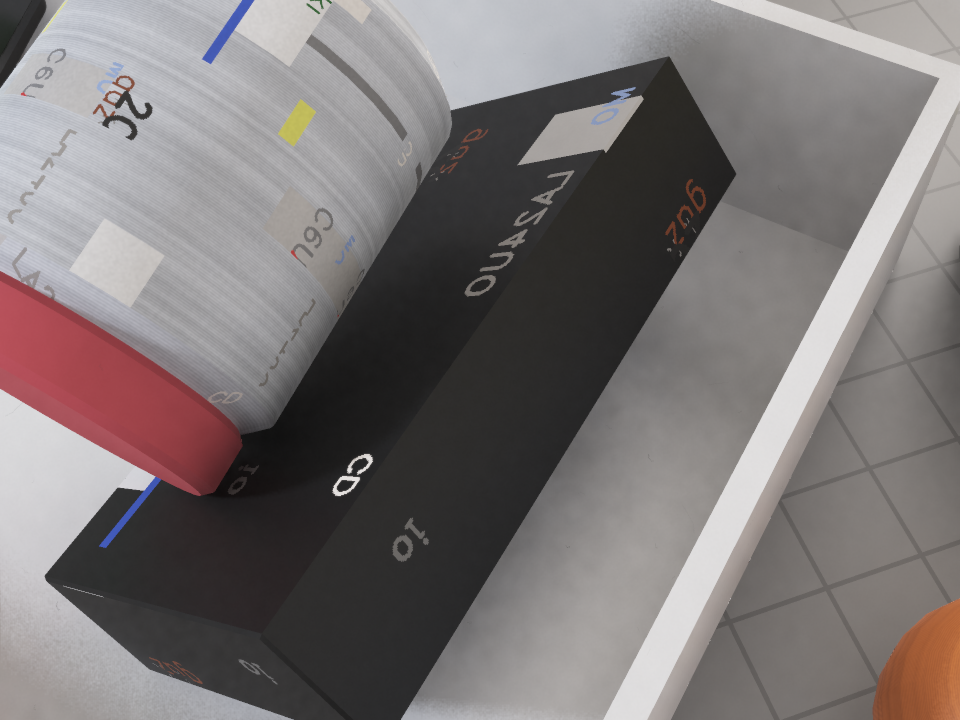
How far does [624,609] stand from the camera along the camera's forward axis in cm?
30.7

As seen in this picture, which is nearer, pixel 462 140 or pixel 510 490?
pixel 510 490

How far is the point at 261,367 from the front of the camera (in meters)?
0.238

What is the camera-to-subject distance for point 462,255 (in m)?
0.281

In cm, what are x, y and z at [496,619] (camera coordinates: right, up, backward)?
(0.4, -6.4, -30.6)

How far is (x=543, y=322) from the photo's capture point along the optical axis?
0.873 ft

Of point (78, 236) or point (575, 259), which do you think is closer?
point (78, 236)

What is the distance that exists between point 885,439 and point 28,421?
0.236 meters

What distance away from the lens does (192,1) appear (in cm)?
23.1

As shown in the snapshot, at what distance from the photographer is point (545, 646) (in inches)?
11.88

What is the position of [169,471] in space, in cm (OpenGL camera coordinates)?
(-6.0, -2.1, -23.7)

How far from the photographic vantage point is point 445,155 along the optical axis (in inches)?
13.07

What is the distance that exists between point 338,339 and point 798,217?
15.7 cm

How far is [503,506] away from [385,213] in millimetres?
66

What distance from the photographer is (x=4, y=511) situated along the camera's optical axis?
32.6cm

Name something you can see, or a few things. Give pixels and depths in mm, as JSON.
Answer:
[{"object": "box", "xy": [417, 410], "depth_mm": 242}]

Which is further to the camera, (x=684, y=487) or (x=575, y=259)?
(x=684, y=487)

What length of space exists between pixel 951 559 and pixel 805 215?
110 mm
